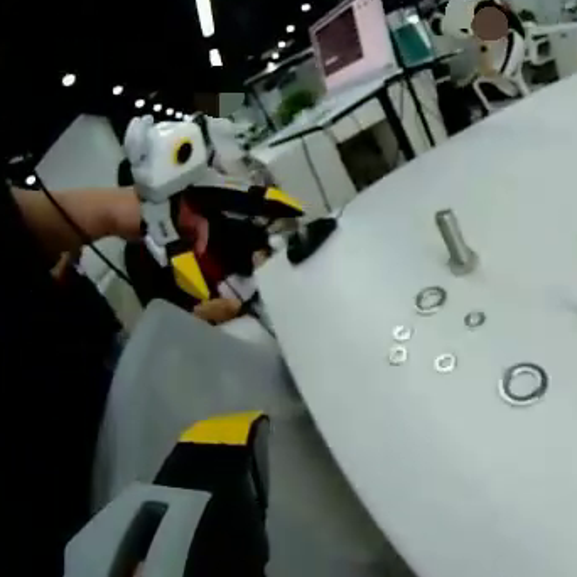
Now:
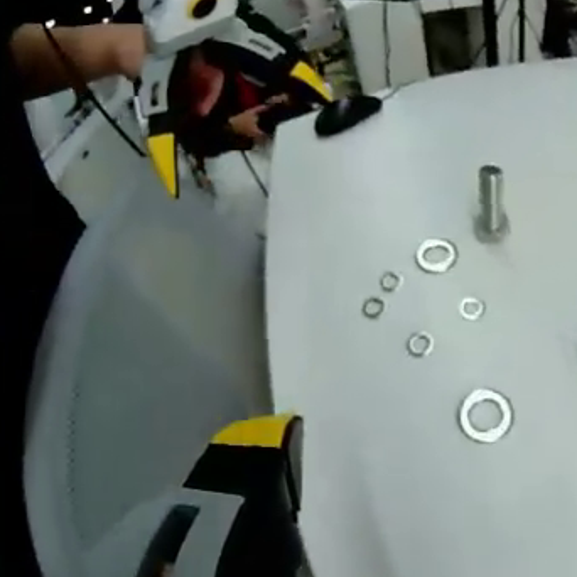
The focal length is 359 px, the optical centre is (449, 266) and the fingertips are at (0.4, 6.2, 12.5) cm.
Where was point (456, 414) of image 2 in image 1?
[499, 394]
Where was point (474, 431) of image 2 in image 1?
[519, 400]
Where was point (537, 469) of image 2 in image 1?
out of view
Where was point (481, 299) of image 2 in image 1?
[478, 311]
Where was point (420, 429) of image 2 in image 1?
[476, 419]
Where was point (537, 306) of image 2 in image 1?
[523, 296]
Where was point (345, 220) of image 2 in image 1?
[344, 310]
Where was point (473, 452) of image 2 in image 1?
[526, 415]
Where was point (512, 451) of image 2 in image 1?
[559, 401]
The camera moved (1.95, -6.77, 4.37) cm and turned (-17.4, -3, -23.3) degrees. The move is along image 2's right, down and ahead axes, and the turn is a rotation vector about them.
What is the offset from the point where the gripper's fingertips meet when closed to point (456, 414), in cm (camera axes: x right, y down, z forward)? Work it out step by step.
Same point in image 1: (499, 394)
Lens distortion: small
Corrected for the turn = (499, 394) rotated by (17.4, 3, 23.3) degrees = (484, 295)
Shift in y = 295 - 414 = -119 px
Pixels from centre = 295 - 266 = 29 px
Depth = (focal length * move down - pixels from centre * move ahead) / shift = (359 * (-6.77) - 29 * 4.37) / (-119) = (-2430.43 - 126.73) / (-119) = -2557.16 / (-119) = 21.5 cm
Right of the camera ~ 0.5 cm
Down from the camera ~ 9.4 cm
Offset = (right, down, depth) - fingertips = (0.5, 9.4, 21.5) - (0.4, 6.2, 12.5) = (0.1, 3.2, 9.0) cm
Between the fingers? no
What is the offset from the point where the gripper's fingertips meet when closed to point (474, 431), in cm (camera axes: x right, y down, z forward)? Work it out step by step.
Same point in image 1: (519, 400)
Lens distortion: large, but it mostly cancels out here
Corrected for the turn = (519, 400) rotated by (17.4, 3, 23.3) degrees = (498, 307)
Shift in y = 307 - 431 = -124 px
Pixels from centre = 307 - 266 = 41 px
Depth = (focal length * move down - pixels from centre * move ahead) / shift = (359 * (-6.77) - 41 * 4.37) / (-124) = (-2430.43 - 179.17) / (-124) = -2609.6 / (-124) = 21.0 cm
Right of the camera ~ 1.6 cm
Down from the camera ~ 10.5 cm
Offset = (right, down, depth) - fingertips = (1.6, 10.5, 21.0) - (0.4, 6.2, 12.5) = (1.2, 4.3, 8.5) cm
Between the fingers? no
